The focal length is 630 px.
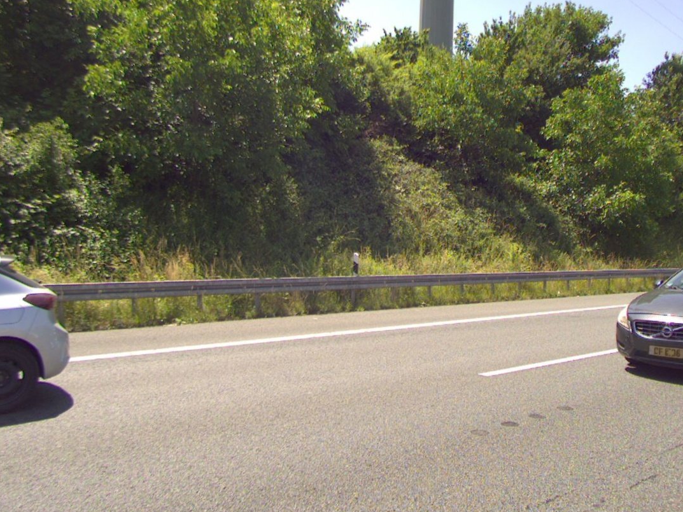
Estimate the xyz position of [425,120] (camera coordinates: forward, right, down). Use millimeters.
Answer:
(27452, 3694, -5724)

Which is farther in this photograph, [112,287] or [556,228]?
[556,228]

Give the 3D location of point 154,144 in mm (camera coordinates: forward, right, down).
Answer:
(18065, -5223, -3021)

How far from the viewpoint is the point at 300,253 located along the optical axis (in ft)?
60.5

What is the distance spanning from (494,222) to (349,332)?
15.7 meters

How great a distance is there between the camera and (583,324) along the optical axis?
39.7 ft

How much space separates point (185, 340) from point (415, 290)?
27.6ft

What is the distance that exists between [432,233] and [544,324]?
9976 mm

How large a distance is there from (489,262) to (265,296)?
1013 centimetres

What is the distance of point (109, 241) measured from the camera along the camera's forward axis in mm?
15562

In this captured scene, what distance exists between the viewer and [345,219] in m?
21.2

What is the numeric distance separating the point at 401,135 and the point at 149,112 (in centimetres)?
1285

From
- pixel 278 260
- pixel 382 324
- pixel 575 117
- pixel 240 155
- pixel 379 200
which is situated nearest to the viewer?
pixel 382 324

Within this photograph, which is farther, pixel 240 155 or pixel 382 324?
pixel 240 155

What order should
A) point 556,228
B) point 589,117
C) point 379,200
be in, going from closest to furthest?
point 379,200, point 556,228, point 589,117

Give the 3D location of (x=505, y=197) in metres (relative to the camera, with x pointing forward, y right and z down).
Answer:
(28.64, 7.54, -2.58)

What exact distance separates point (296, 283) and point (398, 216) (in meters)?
8.20

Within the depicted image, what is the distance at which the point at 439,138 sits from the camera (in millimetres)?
28783

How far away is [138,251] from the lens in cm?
1514

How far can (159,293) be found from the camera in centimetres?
1265

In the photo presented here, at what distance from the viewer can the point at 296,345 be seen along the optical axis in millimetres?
9574

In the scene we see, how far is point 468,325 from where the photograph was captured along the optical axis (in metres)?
12.0

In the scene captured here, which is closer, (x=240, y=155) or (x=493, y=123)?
(x=240, y=155)
